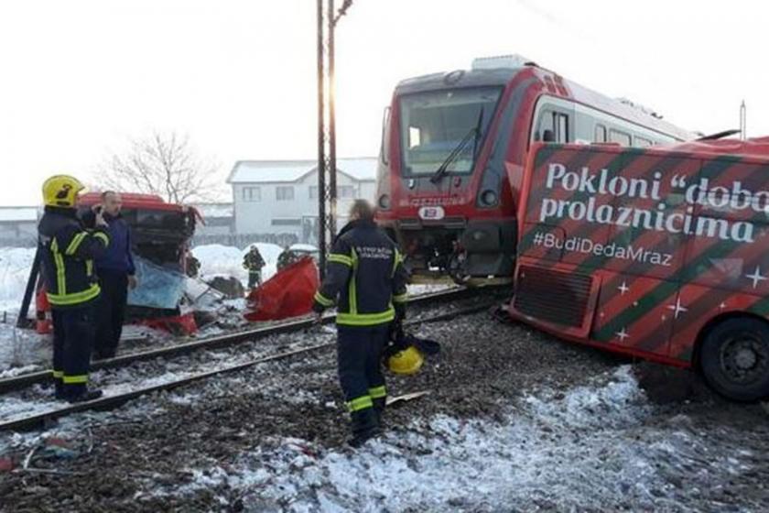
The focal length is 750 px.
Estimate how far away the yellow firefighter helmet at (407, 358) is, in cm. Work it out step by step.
Edges: (387, 360), (423, 360)
Physical span ≈ 28.6 cm
Span in the image = 423 - 387 = 36 px
Depth = focal length * physical span / span in the image = 750 * 28.6 / 36 = 595.8 cm
